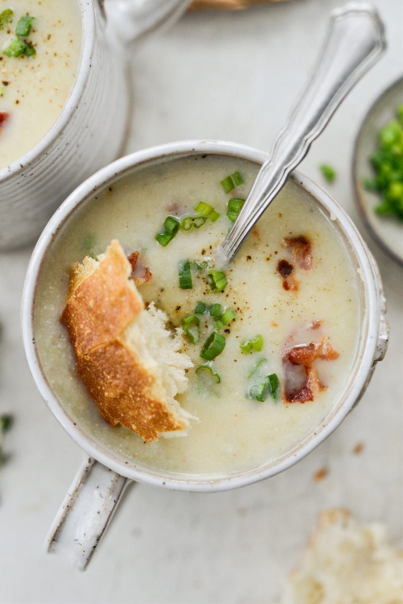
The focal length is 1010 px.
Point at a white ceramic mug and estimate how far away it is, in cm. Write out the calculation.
Location: (118, 470)
Edges: (49, 546), (327, 196)
Size in the image = sqrt((327 - 49)**2 + (546 - 196)**2) = 447 px
Real size ~ 15.2 cm
Distance = focal length * real size / size in the image = 1010 * 15.2 / 447 = 34.3 cm
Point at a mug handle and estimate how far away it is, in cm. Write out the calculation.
Location: (86, 513)
Edges: (65, 556), (107, 468)
Size in the image = sqrt((107 - 65)**2 + (556 - 468)**2) = 98 px
Real size ~ 3.3 cm
Distance = focal length * real size / size in the image = 1010 * 3.3 / 98 = 34.0 cm
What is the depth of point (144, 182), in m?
0.35
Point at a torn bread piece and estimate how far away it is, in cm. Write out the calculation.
Location: (124, 348)
Edges: (86, 258), (164, 435)
Size in the image = sqrt((164 - 86)**2 + (435 - 258)**2) = 193 px
Real size ~ 6.4 cm
Distance = focal length * real size / size in the image = 1010 * 6.4 / 193 = 33.5 cm
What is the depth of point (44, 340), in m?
0.35
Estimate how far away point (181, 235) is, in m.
0.35
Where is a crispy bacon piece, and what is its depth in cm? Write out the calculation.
Location: (304, 369)
Edges: (289, 402), (325, 336)
Size in the image = sqrt((325 - 289)**2 + (402 - 336)**2) = 75 px
Real size ~ 2.6 cm
Distance = focal length * real size / size in the image = 1010 * 2.6 / 75 = 35.0 cm
